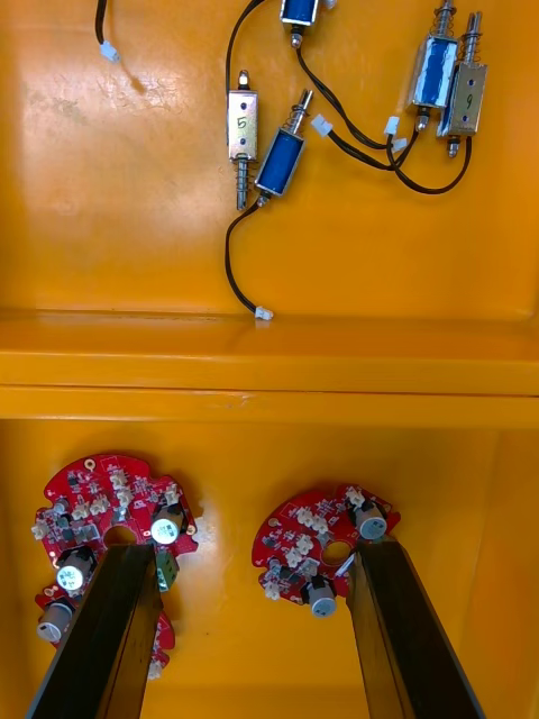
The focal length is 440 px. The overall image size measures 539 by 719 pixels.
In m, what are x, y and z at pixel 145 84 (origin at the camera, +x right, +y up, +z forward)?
(-0.055, 0.128, 0.212)

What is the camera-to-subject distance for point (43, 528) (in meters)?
0.259

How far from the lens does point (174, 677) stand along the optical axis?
306mm

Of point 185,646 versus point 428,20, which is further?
point 185,646

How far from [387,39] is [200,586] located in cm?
32.8

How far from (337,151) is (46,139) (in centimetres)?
14.5

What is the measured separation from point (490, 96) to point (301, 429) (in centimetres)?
19.9

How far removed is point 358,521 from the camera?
25.2cm

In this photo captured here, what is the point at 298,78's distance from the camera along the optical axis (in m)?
0.212

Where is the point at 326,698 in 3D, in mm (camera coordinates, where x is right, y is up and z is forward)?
(48, -252, 314)

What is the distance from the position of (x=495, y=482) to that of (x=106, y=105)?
0.992 ft

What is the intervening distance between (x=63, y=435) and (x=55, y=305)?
77 millimetres

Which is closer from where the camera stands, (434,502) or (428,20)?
(428,20)

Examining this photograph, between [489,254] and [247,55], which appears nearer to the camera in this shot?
[247,55]

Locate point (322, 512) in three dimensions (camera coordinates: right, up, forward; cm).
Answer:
(3.8, -9.7, 26.0)

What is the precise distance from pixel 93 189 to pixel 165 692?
1.109 ft

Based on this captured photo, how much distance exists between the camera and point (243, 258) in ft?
0.769

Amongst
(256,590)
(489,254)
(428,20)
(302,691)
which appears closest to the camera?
(428,20)

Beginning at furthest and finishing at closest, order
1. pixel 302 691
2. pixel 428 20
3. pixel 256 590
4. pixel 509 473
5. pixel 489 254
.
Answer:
pixel 302 691 > pixel 256 590 > pixel 509 473 > pixel 489 254 > pixel 428 20

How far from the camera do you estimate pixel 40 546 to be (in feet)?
0.910

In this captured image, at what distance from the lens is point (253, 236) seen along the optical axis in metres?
0.232

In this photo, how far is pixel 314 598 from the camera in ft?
0.876

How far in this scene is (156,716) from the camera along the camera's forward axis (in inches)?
12.50
